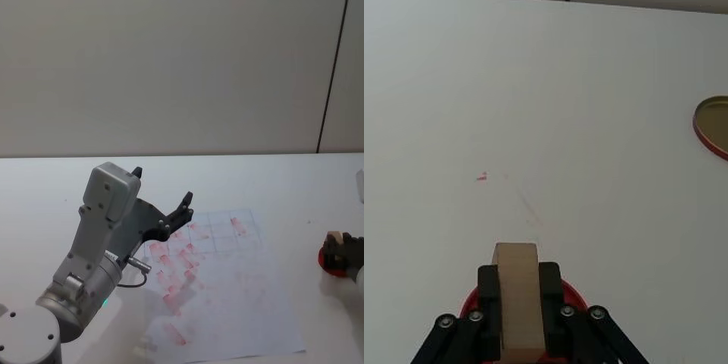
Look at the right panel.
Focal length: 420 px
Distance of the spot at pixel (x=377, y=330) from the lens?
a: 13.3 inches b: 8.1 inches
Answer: b
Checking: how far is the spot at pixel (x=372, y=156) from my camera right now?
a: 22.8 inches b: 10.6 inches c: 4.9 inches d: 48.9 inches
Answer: b
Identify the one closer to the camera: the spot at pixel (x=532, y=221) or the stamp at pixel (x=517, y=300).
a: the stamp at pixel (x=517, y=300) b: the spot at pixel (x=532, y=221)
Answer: a
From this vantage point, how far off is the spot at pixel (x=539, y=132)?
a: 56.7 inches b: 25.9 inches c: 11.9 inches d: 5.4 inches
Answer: c
